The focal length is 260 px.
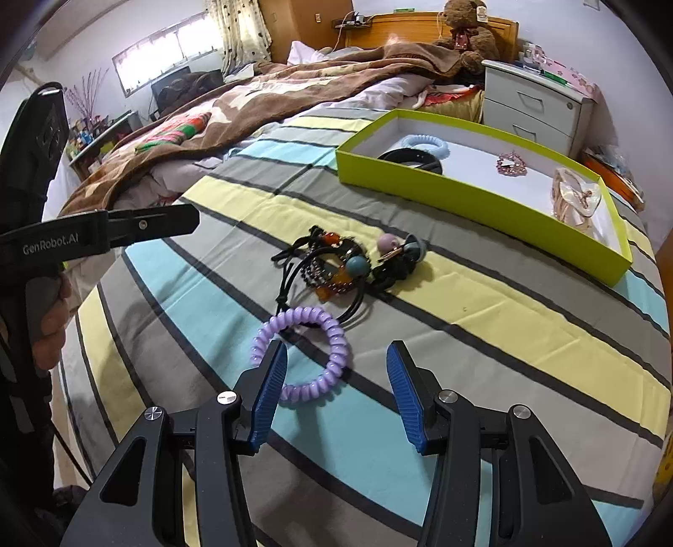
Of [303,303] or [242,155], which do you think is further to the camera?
[242,155]

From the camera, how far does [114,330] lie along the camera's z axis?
0.551 feet

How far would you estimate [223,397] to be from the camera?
74mm

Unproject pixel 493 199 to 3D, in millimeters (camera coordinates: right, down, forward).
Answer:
(112, -58, 151)

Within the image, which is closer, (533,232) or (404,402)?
(404,402)

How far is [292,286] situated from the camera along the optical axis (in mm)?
168

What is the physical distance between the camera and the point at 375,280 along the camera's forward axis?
15.5cm

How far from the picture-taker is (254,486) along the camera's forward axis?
96 millimetres

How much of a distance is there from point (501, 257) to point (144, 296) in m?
0.292

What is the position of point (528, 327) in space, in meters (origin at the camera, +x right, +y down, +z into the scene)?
(0.117, 0.027, 0.122)

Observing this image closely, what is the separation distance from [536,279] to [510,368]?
7.1cm

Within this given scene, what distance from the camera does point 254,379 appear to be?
0.087 meters

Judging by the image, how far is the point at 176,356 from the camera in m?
0.148

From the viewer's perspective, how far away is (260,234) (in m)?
0.204

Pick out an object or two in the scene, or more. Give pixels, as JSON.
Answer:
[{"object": "window", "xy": [168, 46]}]

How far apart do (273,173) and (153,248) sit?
0.512 feet

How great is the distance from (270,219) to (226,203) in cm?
7.0

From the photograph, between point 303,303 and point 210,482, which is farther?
point 303,303
